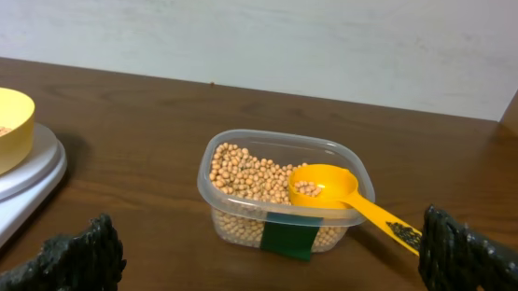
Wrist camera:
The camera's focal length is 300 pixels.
How far forward must the end effector still travel before its fingertips draw level with the spoon near (x=326, y=187)? Report lengths in centimetres. Tell me briefly.

Looks like 18.7 centimeters.

Is the gripper going to be short of the tub near (x=247, y=215) even after moving 20 centimeters in the direction it points?

No

With respect to the gripper, is the tub near (x=247, y=215) located on the left or on the right? Tell me briefly.

The tub near (x=247, y=215)? left.

